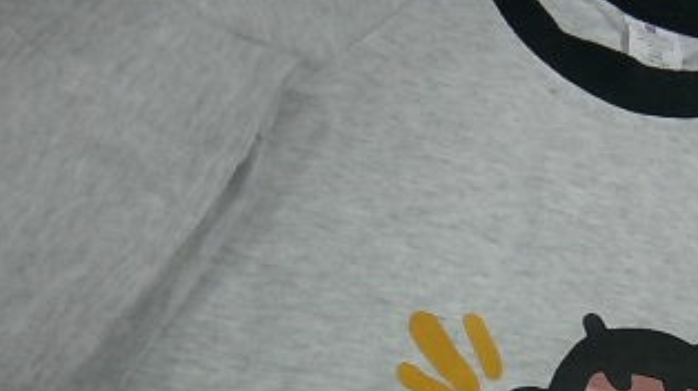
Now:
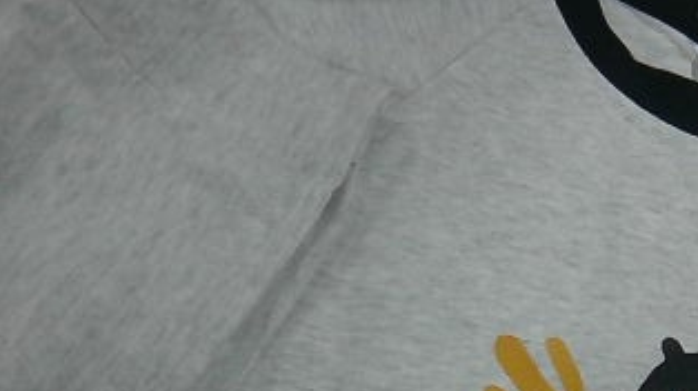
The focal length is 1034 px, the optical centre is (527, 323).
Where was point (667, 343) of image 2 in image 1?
[589, 319]
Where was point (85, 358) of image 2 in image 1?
out of view
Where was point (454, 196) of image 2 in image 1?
[368, 170]
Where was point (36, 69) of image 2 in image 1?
out of view
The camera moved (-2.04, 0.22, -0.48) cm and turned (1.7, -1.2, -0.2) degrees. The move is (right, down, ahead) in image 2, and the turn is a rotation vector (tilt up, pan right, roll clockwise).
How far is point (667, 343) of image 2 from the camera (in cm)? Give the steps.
Match in image 1: (589, 319)
Lens distortion: small
Without the rotation = (589, 319) rotated by (-1.7, 1.2, 0.2) degrees = (611, 350)
Shift in x = 611 − 667 = -56 px
Pixels from centre = 611 − 527 = 84 px
Depth = (focal length × move right − pixels from centre × move ahead) ÷ shift = (1034 × (-2.04) − 84 × (-0.48)) ÷ (-56) = (-2109.36 − (-40.32)) ÷ (-56) = -2069.04 ÷ (-56) = 36.9 cm
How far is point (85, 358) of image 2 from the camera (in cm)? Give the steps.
Match in image 1: out of view, so can't triangulate
Depth by eye ≈ 28.1 cm
